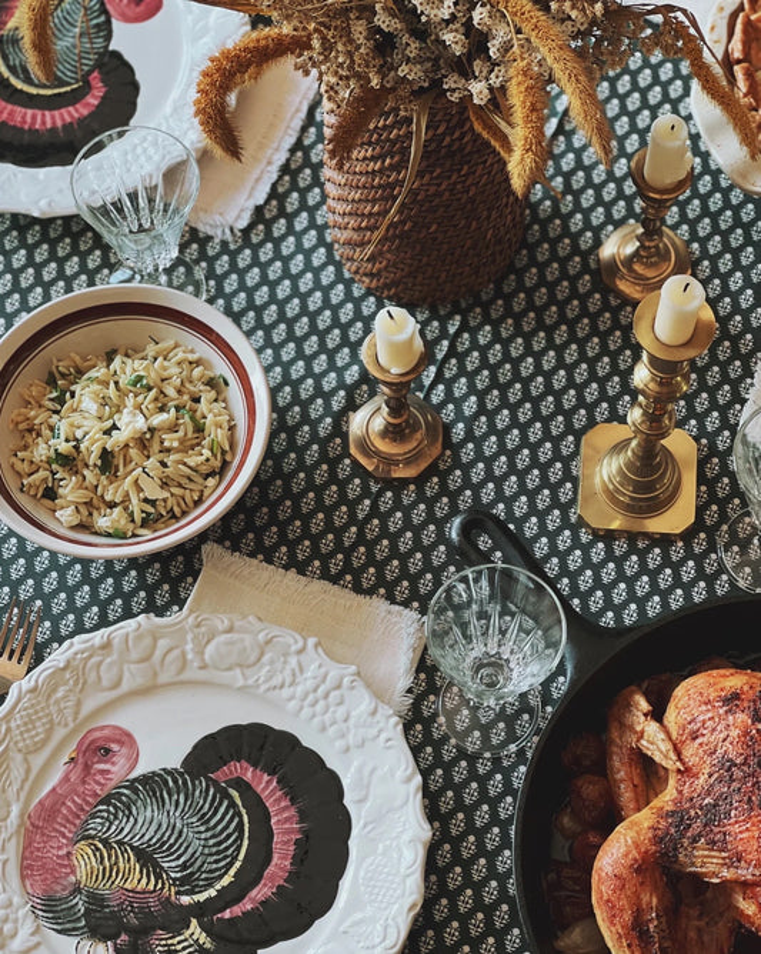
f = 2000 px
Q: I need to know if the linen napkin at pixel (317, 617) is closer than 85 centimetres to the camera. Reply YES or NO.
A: NO
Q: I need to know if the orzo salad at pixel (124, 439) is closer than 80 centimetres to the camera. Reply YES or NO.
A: NO
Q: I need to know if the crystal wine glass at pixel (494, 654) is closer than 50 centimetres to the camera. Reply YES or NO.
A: NO
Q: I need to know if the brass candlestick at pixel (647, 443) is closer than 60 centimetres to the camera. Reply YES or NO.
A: NO
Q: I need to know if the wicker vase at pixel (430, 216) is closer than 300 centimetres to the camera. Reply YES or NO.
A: YES
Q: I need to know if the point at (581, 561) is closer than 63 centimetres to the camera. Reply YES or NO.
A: NO
